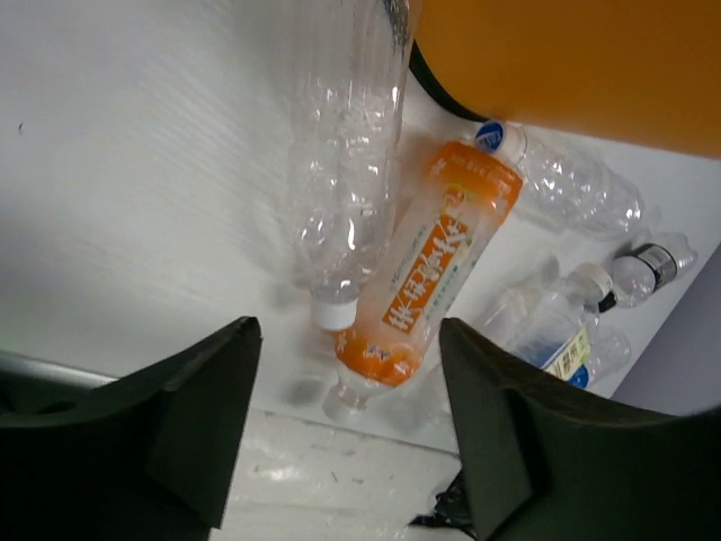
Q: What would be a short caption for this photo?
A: Plastic bottles beneath an open gripper
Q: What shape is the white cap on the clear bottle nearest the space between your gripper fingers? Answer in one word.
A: Cylindrical
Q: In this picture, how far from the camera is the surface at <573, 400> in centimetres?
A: 7.6
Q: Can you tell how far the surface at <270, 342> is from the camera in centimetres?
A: 31.6
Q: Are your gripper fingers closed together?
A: No, they are spread apart.
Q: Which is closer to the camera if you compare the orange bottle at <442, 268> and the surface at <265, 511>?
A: orange bottle at <442, 268>
